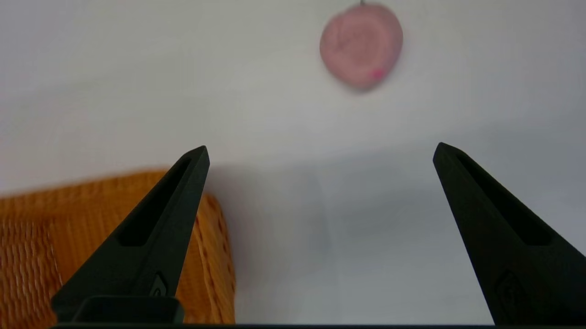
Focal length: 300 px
> For this image, determine the depth of the surface at (x=240, y=126). Answer in a sentence.
Its depth is about 29.8 centimetres.
> Need to know how much deeper the surface at (x=28, y=246) is than the surface at (x=116, y=278). Tell me briefly.
Approximately 25.7 centimetres.
> Where along the depth axis is the surface at (x=234, y=126), counting from the camera? Answer in a sentence.
The depth is 30.0 centimetres.
> At what distance from the camera does the surface at (x=98, y=108) appear? Answer in a sentence.
The surface at (x=98, y=108) sits about 32.8 centimetres away.
> How far from the surface at (x=98, y=108) is the surface at (x=295, y=176)? Tell me briefly.
Around 23.5 centimetres.
